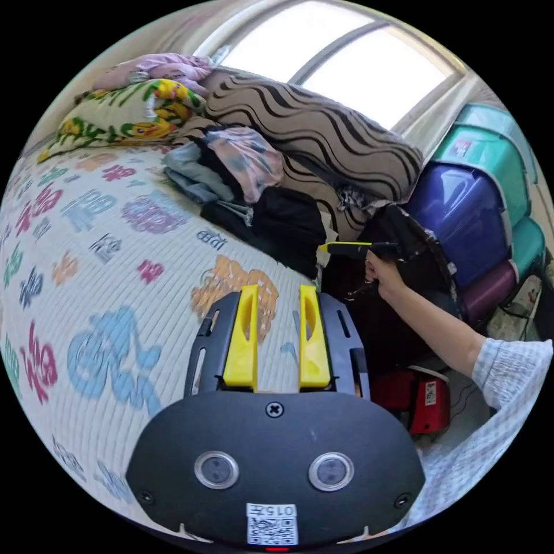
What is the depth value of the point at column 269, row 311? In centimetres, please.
approximately 24.6 cm
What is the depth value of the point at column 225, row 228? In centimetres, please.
approximately 31.4 cm
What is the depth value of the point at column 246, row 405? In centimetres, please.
approximately 4.6 cm
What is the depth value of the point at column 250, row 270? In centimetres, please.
approximately 28.0 cm
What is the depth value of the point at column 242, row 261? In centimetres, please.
approximately 28.4 cm
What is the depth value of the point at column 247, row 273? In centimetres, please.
approximately 27.3 cm
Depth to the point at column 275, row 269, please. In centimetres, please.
approximately 31.4 cm
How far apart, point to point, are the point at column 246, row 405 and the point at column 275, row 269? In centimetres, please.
approximately 27.6 cm
